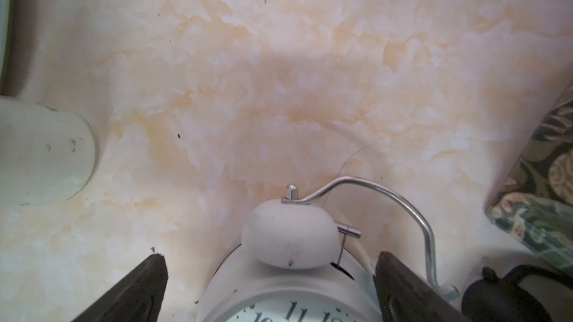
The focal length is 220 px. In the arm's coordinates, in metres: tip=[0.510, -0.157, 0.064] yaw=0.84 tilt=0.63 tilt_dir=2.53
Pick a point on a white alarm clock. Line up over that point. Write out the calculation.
White alarm clock: pixel (289, 315)
Spot straight below the gripper: (272, 238)
Gap right in the image ≈ 0.009 m
Gap up in the image ≈ -0.015 m
Image right, in the arm's axes = (cos(yaw), sin(yaw)) = (cos(0.84), sin(0.84)) = (0.667, 0.745)
Image up, in the arm's axes = (-sin(yaw), cos(yaw)) = (-0.745, 0.667)
Move = gap right × image right + gap up × image up = 0.009 × (0.667, 0.745) + (-0.015) × (-0.745, 0.667) = (0.017, -0.003) m
Target = tip + move = (0.510, -0.157) + (0.017, -0.003) = (0.527, -0.160) m
Length of the move = √(0.017² + (-0.003)²) = 0.017 m
Lined up to begin with (within 0.02 m)? 0.017 < 0.02, so yes
